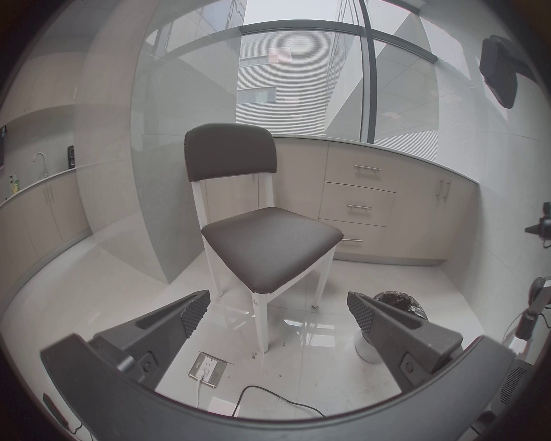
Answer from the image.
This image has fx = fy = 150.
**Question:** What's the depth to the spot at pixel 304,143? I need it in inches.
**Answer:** About 28.3 in.

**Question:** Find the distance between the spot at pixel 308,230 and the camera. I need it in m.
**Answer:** About 0.486 m.

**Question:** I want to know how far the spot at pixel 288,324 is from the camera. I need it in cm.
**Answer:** About 60.3 cm.

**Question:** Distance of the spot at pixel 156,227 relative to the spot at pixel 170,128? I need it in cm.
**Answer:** About 50.6 cm.

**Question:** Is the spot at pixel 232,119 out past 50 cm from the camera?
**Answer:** Yes.

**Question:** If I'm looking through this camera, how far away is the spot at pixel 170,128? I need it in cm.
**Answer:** About 57.7 cm.

